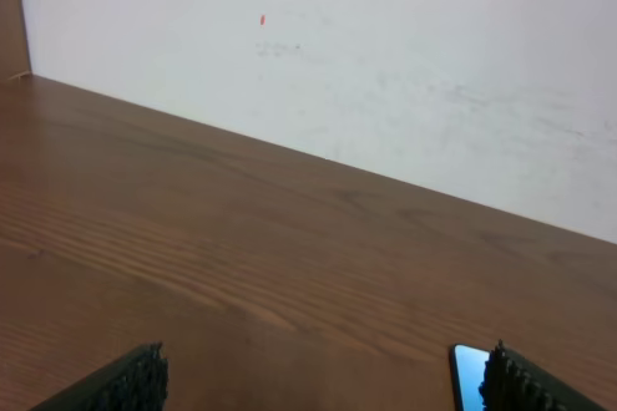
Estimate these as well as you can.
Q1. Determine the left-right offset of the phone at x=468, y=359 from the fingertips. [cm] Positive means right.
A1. 11.5

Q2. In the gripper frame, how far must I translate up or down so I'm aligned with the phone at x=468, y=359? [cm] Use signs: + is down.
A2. 17.3

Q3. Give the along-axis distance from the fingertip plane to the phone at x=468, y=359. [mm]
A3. 179

